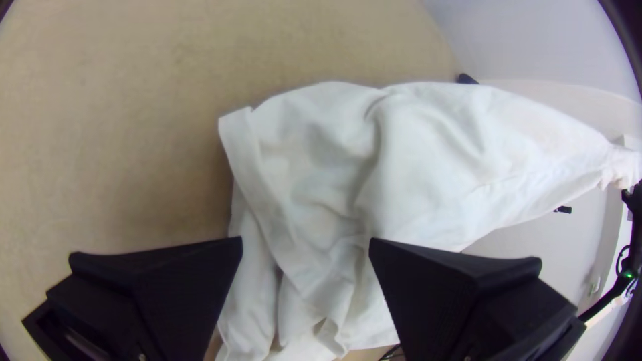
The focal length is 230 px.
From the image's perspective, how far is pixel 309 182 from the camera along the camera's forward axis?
4.67 inches

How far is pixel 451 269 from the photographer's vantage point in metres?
0.052

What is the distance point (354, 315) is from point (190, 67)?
190mm

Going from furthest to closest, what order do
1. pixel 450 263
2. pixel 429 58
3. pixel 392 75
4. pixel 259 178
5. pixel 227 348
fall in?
pixel 429 58
pixel 392 75
pixel 227 348
pixel 259 178
pixel 450 263

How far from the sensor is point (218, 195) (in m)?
0.137

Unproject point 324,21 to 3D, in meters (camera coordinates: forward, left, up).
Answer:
(0.172, -0.018, 0.150)

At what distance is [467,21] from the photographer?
1.424 ft

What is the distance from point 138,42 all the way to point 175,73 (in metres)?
0.034

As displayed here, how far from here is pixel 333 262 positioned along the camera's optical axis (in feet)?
0.416

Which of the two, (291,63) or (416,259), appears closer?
(416,259)

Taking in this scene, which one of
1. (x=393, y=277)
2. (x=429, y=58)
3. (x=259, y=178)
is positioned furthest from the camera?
(x=429, y=58)

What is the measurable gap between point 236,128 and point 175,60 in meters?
0.063

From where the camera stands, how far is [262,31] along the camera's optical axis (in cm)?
13.8

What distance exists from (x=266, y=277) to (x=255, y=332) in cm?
4.2

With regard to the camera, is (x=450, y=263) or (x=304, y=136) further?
(x=304, y=136)

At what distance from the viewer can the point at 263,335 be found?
4.92 inches

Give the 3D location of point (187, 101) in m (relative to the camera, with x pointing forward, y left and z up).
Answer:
(0.116, 0.069, 0.049)

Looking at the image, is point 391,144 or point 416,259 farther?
point 391,144

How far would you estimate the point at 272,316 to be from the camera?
0.420 ft

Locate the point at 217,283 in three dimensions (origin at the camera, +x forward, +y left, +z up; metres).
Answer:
(0.083, 0.035, -0.040)

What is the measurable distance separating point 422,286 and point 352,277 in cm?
6.7

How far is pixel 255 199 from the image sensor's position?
0.377 ft

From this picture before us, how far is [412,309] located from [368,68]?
0.227 meters
